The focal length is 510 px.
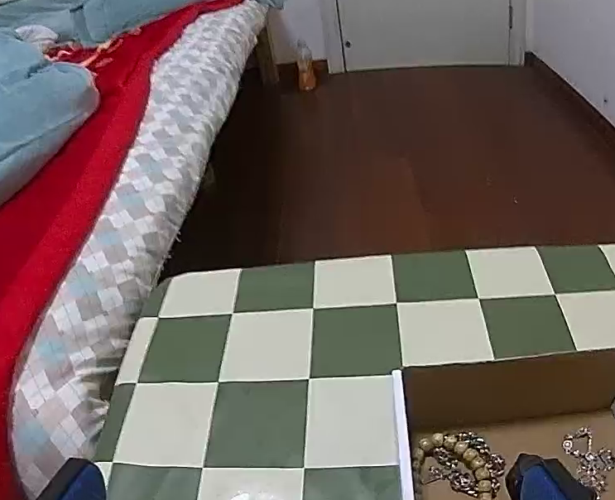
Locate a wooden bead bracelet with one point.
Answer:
(427, 464)

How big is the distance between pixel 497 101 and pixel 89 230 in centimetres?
174.2

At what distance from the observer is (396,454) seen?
329mm

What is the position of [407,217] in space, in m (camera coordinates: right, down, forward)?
(0.260, -0.088, 1.306)

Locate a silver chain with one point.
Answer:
[588,450]

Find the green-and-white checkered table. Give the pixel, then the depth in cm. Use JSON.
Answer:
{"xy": [274, 415], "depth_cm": 37.0}

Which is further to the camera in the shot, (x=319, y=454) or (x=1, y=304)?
(x=1, y=304)

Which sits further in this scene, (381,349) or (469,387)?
(381,349)

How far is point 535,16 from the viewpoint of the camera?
6.460 ft

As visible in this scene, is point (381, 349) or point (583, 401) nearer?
point (583, 401)

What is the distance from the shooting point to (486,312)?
42.3 cm

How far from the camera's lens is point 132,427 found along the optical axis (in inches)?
14.65

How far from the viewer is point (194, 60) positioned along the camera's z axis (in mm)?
1104

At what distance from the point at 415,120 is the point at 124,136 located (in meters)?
1.252

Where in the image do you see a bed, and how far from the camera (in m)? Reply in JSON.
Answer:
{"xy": [41, 214], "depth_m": 0.582}

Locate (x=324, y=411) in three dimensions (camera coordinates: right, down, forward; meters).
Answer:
(0.012, 0.120, 0.367)

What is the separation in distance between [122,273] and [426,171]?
1.117 metres

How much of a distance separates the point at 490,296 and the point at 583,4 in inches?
64.65

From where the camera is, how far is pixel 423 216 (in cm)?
130.4

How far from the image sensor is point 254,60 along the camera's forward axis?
222.1 centimetres

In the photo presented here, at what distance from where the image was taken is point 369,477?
31.8cm
